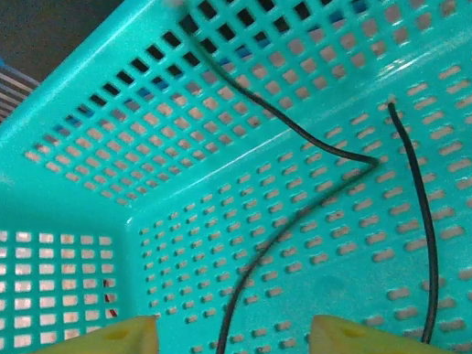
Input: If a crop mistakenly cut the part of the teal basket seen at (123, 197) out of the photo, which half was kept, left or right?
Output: Right
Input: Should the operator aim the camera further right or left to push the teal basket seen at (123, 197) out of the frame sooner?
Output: Right
